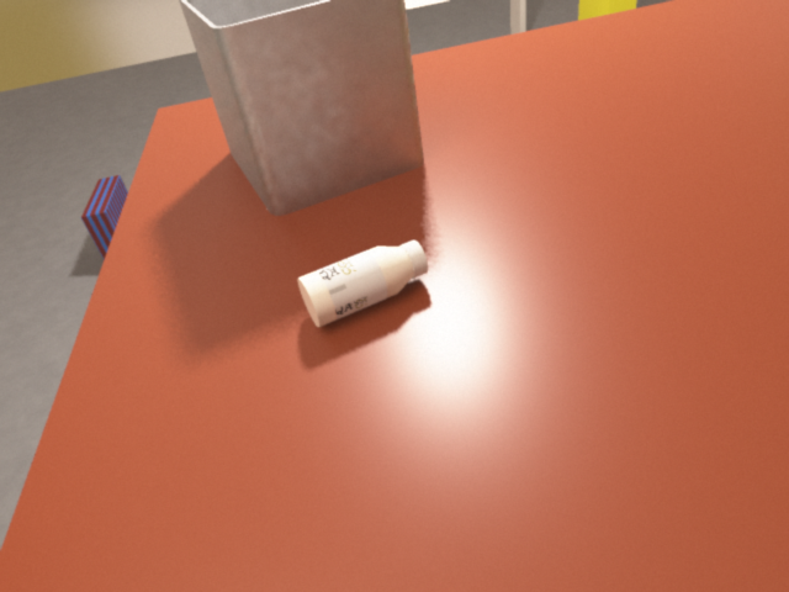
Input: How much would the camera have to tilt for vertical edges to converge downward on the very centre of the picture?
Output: Roughly 52°
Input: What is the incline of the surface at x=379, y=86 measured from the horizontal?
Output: Roughly 90°
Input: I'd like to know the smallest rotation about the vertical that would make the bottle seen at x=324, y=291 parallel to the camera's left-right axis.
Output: Roughly 27°
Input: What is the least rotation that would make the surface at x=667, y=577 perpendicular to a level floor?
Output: Roughly 90°
